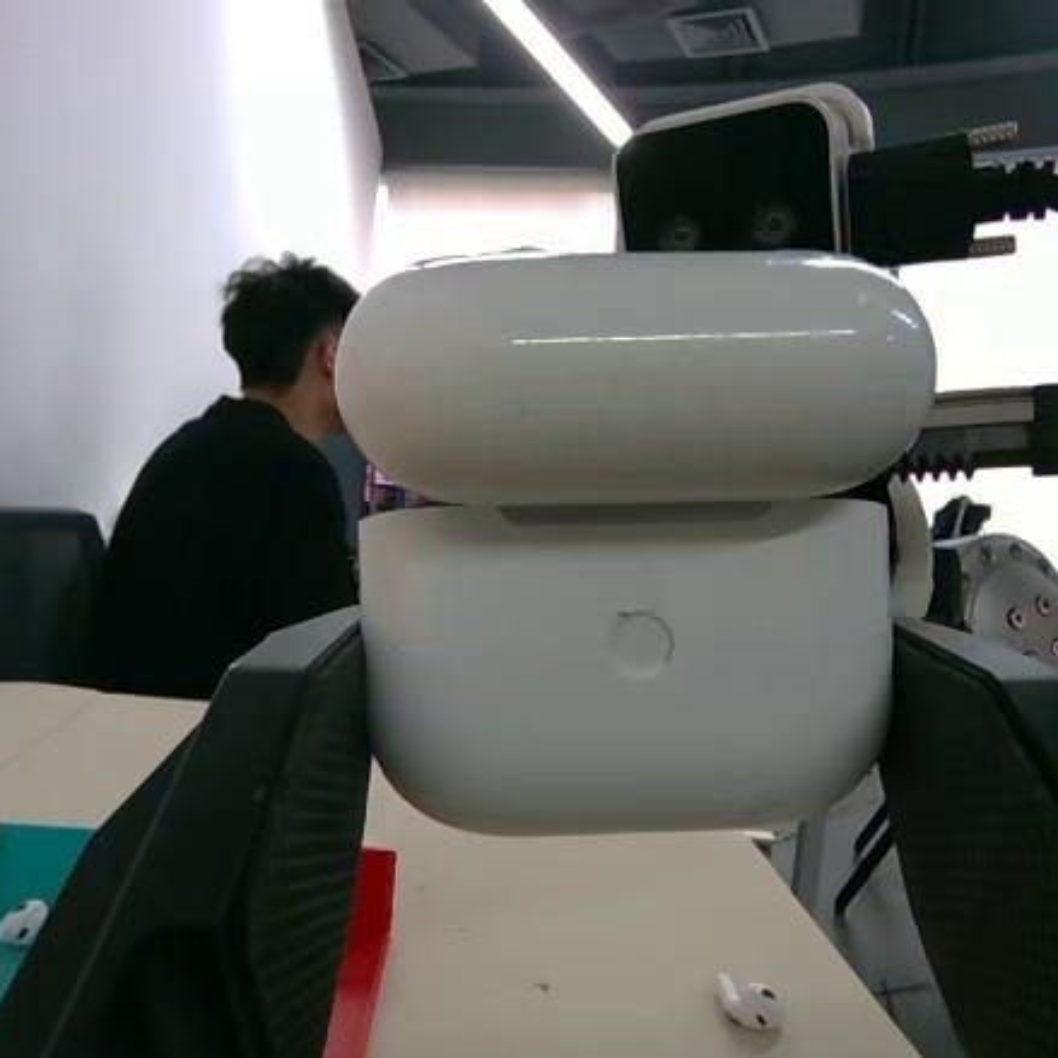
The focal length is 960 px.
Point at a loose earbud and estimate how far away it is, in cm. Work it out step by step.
Pixel: (748, 1003)
Edge pixels: (718, 996), (783, 1014)
Apparent size = √((783 - 718)² + (1014 - 996)²) = 67 px
Real size ≈ 2.4 cm
Distance from the camera = focal length × real size / apparent size = 960 × 2.4 / 67 = 34.4 cm
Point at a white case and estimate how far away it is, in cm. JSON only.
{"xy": [627, 541], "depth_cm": 8.8}
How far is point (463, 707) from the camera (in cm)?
8.8
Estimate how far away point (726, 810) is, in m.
0.09
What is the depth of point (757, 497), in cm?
8.6
